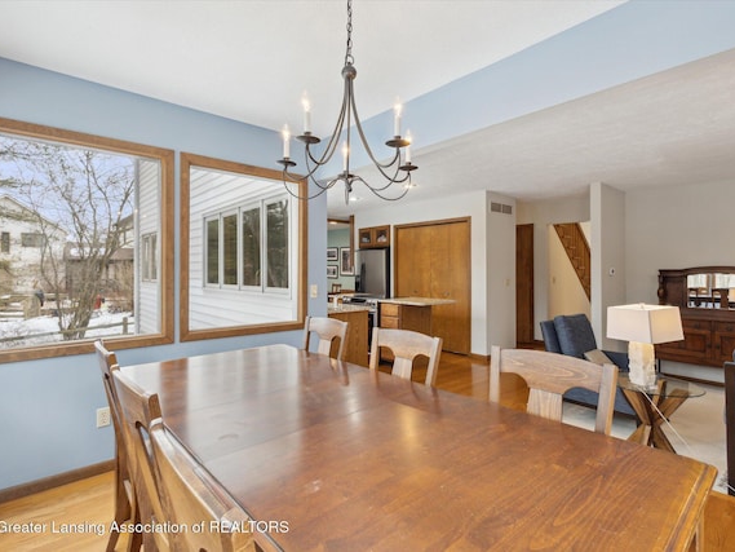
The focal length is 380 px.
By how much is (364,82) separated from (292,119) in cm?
82

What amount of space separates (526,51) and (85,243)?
116 inches

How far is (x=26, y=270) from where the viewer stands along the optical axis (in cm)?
236

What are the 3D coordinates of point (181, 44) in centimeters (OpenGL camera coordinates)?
(-98, 122, -202)

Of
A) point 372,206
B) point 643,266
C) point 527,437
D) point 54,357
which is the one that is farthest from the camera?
point 372,206

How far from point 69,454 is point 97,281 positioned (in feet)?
3.58

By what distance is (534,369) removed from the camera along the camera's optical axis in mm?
1421

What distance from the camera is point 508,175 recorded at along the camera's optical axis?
460 centimetres

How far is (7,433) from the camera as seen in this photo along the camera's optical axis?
2.16 m

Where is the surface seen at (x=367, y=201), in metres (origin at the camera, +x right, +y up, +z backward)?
(0.00, 1.27, -6.47)

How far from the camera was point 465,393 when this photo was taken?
13.3ft

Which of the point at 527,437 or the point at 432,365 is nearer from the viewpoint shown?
the point at 527,437

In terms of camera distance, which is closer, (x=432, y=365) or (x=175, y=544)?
(x=175, y=544)

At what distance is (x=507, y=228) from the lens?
19.3 feet

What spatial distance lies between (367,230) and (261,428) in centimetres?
628

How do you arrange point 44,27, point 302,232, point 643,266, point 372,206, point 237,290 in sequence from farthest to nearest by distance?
point 372,206, point 643,266, point 237,290, point 302,232, point 44,27

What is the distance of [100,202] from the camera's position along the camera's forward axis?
264 centimetres

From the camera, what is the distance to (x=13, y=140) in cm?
228

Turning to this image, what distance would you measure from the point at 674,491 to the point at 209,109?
3192 millimetres

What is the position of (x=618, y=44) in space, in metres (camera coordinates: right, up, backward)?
(1.11, 1.02, -1.70)

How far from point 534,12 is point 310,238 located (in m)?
2.33

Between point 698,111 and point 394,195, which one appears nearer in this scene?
point 698,111

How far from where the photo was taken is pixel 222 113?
2889 mm
